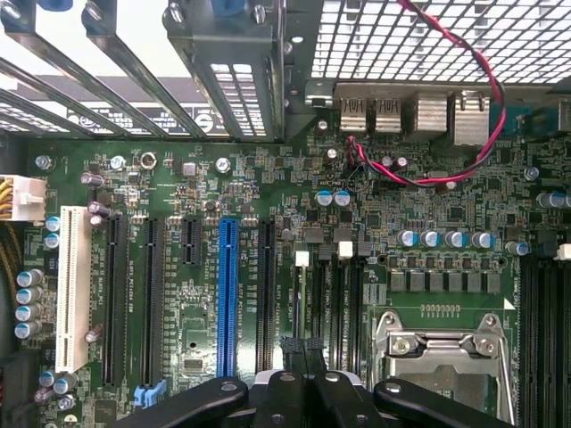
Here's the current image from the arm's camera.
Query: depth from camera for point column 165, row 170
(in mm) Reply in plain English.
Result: 196 millimeters from the camera.
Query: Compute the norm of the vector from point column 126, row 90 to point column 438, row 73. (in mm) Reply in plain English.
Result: Around 128 millimeters.
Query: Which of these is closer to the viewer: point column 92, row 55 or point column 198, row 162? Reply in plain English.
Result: Point column 92, row 55 sits closer.
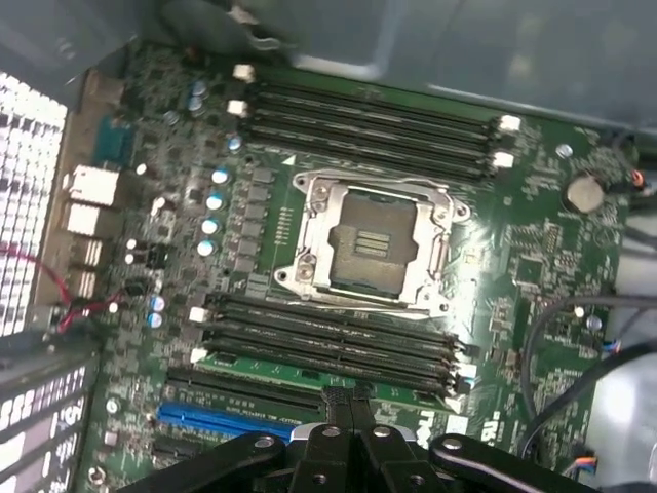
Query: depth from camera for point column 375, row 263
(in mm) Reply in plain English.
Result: 233 millimeters from the camera.
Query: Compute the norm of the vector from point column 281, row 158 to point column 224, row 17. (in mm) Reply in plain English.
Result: Around 76 millimeters.
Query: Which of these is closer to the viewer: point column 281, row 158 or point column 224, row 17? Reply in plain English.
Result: Point column 224, row 17 sits closer.
